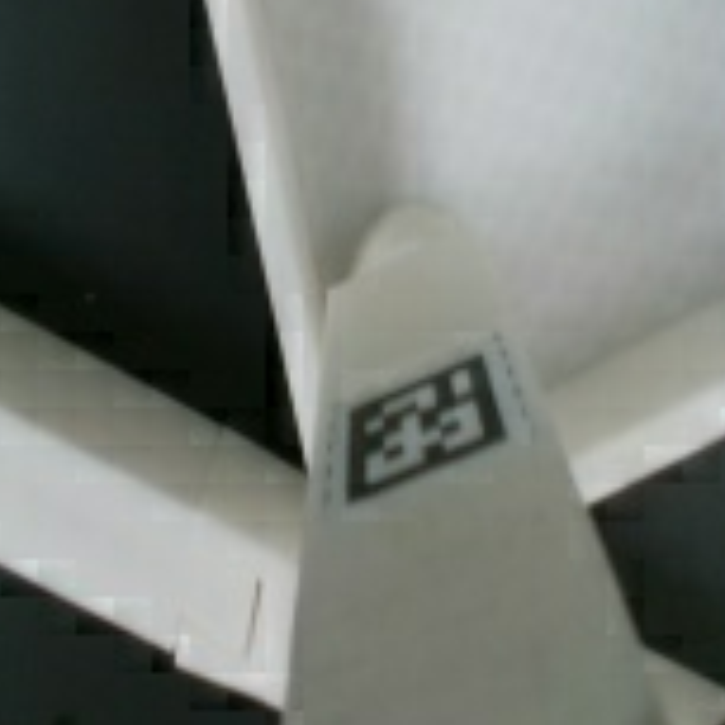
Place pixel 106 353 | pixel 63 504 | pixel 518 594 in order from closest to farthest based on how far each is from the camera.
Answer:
pixel 518 594 → pixel 63 504 → pixel 106 353

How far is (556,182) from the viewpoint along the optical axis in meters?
0.174

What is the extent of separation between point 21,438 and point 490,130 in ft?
0.362

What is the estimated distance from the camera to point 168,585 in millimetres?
164

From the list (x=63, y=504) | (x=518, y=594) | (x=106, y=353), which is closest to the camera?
(x=518, y=594)

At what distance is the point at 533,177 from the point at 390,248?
3.5 cm

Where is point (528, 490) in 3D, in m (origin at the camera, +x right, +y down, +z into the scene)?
(0.018, 0.008, 0.081)

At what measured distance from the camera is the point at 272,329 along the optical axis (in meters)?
0.183

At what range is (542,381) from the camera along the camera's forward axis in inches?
7.16

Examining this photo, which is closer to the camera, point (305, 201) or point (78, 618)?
point (305, 201)

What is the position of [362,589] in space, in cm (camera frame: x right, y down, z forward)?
(0.0, 1.3, 7.7)

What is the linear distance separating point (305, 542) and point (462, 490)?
18 mm

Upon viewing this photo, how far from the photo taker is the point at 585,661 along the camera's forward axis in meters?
0.061

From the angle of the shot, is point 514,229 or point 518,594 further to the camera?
point 514,229

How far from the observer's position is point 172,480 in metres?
0.165

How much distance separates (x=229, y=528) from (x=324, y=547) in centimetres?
8.1

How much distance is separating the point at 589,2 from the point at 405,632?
122mm

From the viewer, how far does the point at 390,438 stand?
9.9 cm

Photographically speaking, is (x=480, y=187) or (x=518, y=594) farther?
(x=480, y=187)

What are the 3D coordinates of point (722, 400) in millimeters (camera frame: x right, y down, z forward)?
(81, 5, 170)

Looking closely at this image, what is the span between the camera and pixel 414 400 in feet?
0.342

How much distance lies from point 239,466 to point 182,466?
1.4cm

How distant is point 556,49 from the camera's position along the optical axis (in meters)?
0.169
